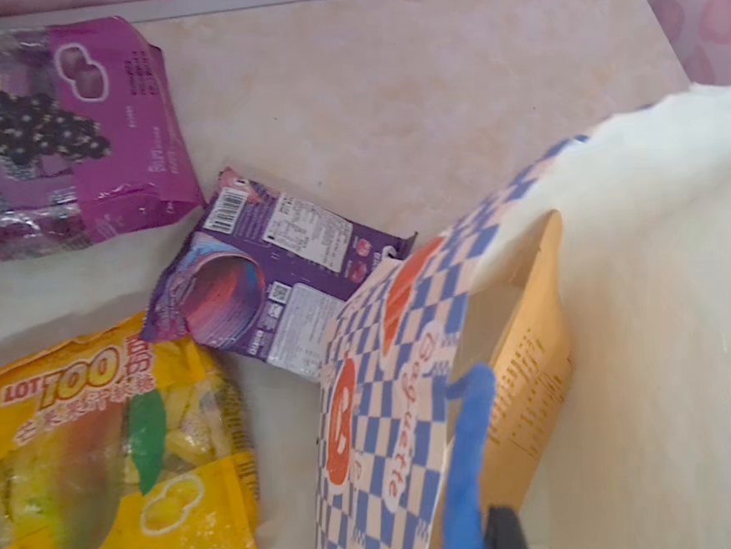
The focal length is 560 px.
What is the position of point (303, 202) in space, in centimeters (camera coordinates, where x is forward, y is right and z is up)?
(44.3, -4.3, 5.3)

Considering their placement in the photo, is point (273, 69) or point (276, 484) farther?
point (273, 69)

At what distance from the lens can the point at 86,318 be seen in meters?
0.436

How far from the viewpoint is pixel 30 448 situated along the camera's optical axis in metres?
0.363

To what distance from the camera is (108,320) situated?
0.437 metres

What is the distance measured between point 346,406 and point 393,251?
258mm

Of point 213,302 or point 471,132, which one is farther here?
point 471,132

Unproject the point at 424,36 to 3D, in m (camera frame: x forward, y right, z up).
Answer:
(0.537, 0.060, 0.220)

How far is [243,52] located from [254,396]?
0.890 feet

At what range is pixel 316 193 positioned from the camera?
480mm

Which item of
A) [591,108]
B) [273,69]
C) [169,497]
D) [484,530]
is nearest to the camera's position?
[484,530]

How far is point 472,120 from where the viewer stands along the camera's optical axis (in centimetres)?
51.9

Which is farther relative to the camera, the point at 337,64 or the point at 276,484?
the point at 337,64

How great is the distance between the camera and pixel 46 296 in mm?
437

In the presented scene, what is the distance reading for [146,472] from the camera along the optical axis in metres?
0.367

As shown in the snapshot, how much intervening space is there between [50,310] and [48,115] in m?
0.122

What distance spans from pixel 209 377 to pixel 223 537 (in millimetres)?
88

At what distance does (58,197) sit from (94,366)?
0.101 metres

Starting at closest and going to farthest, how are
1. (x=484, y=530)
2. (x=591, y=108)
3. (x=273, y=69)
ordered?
(x=484, y=530), (x=273, y=69), (x=591, y=108)

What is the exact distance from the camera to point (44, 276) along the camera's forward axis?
44.1 cm

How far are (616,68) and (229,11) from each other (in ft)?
1.294

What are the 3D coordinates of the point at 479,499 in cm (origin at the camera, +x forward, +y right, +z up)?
(9.1, 1.9, -3.3)

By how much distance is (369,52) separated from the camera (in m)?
0.523
